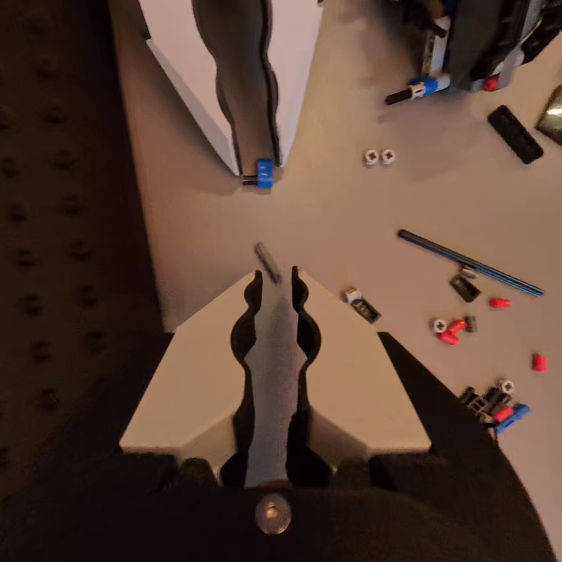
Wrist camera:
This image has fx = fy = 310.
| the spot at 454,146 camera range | 7.6 inches |
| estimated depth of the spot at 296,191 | 7.1 inches |
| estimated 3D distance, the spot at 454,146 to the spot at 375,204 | 2.5 inches |
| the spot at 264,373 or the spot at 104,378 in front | the spot at 104,378 |
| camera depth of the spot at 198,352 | 3.3 inches |
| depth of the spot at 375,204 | 7.2 inches |
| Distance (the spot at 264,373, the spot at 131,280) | 3.3 inches |
